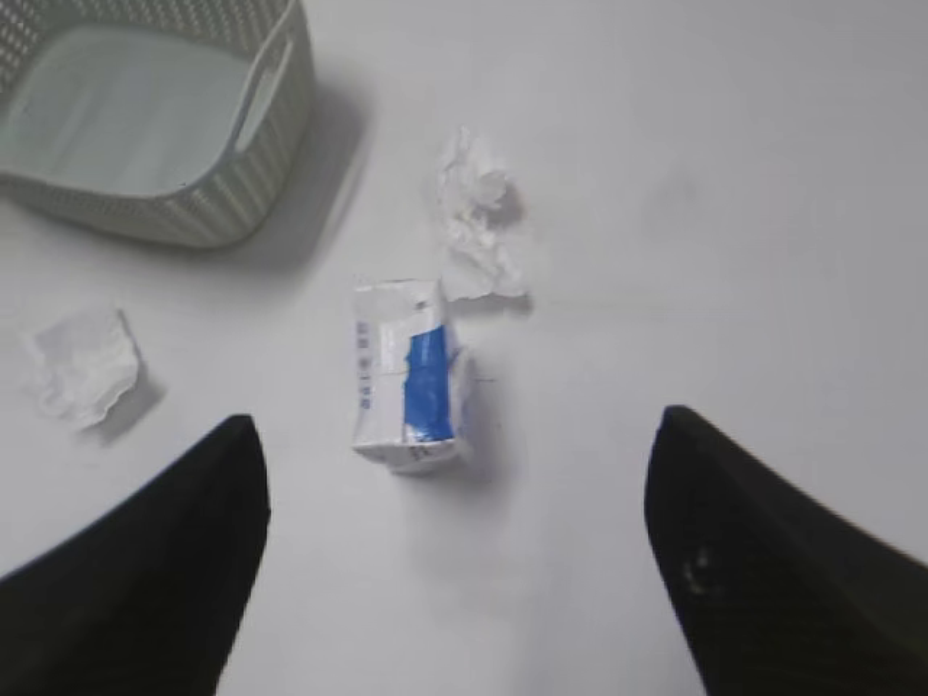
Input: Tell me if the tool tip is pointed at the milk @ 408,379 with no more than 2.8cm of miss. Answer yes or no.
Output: no
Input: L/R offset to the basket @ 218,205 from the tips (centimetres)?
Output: left 10.4cm
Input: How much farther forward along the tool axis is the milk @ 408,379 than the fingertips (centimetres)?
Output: 11.9cm
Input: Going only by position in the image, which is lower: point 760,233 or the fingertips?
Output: the fingertips
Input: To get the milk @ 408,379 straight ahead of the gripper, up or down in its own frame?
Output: down
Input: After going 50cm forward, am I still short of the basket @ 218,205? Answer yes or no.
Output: no
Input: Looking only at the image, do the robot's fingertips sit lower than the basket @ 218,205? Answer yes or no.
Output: yes
